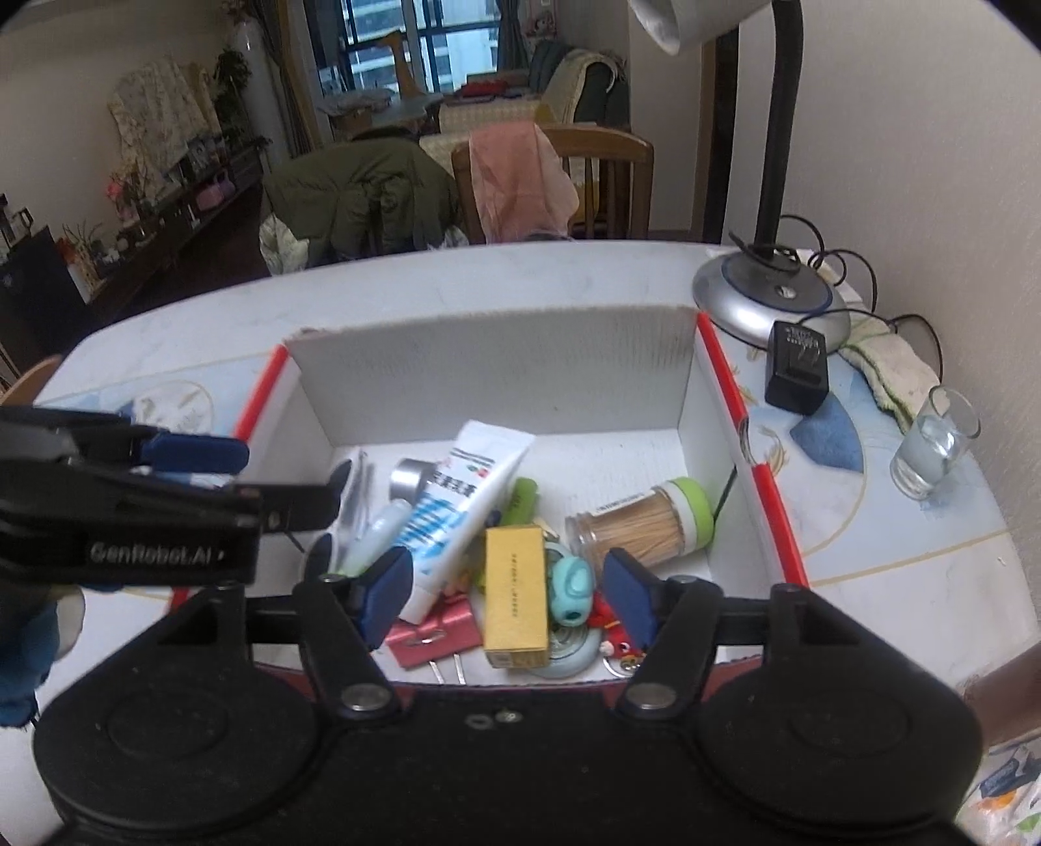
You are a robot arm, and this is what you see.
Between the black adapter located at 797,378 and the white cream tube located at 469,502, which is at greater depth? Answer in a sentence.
Of the black adapter located at 797,378 and the white cream tube located at 469,502, the one farther from the camera is the black adapter.
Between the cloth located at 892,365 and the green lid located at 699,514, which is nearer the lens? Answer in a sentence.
In this photo, of the green lid located at 699,514 and the cloth located at 892,365, the one closer to the camera is the green lid.
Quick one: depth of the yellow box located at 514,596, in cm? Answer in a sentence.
Relative to the camera, the yellow box located at 514,596 sits at a depth of 23.3 centimeters.
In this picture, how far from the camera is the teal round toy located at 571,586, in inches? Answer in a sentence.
Measured from the camera, the teal round toy located at 571,586 is 9.1 inches away.
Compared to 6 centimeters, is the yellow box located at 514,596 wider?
no
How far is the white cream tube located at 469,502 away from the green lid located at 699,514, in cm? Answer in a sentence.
Between the white cream tube located at 469,502 and the green lid located at 699,514, the distance is 12.9 centimeters.
